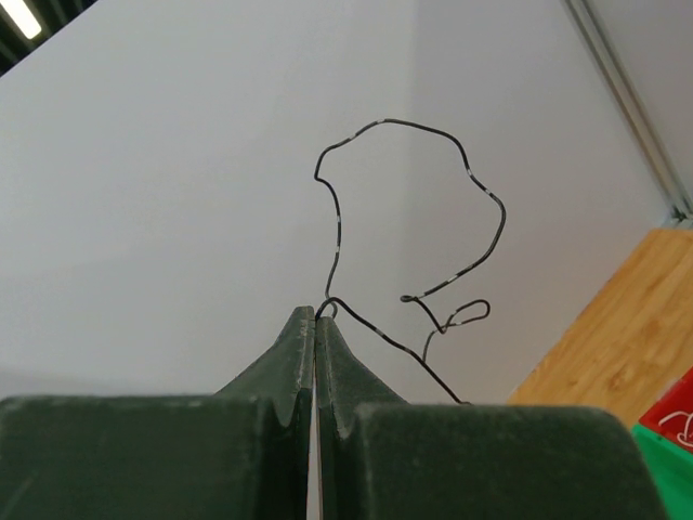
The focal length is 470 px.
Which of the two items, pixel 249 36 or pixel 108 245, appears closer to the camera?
pixel 108 245

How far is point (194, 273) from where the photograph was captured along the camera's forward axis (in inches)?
25.85

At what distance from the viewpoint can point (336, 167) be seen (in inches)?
28.58

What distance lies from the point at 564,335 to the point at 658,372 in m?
0.19

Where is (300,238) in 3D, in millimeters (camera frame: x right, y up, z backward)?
(-72, 32, -716)

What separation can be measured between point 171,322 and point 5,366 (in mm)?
213

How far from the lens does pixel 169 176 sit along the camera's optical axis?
628 mm

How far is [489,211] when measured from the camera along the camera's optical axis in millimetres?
851

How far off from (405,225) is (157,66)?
441 millimetres

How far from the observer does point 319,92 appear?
0.70m

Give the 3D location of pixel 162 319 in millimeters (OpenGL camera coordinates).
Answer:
(-260, -83, -645)

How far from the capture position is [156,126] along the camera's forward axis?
0.61 m

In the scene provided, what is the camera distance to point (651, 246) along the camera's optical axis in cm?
98.2

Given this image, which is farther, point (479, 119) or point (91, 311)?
point (479, 119)

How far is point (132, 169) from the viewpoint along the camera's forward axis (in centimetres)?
60.8

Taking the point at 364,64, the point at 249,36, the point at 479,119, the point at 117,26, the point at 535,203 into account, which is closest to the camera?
the point at 117,26

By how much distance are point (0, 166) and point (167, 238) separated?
21.6cm

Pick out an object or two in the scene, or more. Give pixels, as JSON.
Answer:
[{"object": "black cable", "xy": [343, 232]}]
